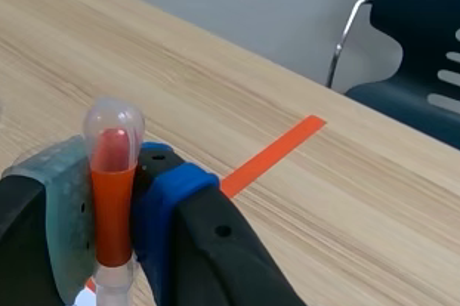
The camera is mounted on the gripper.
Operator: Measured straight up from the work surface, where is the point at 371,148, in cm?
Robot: 0.0 cm
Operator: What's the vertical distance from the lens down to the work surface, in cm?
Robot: 33.8 cm
